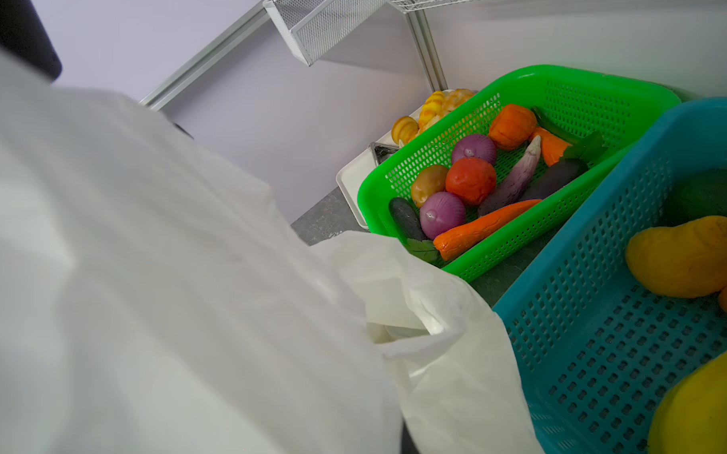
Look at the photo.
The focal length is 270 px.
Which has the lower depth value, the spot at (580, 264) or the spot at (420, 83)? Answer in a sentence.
The spot at (580, 264) is closer.

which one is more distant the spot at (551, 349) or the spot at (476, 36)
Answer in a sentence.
The spot at (476, 36) is more distant.

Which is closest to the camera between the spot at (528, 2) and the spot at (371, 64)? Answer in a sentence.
The spot at (528, 2) is nearer the lens.

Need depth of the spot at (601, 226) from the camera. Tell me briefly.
26.9 cm from the camera.

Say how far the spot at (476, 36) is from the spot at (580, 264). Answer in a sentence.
They're about 46.7 cm apart.

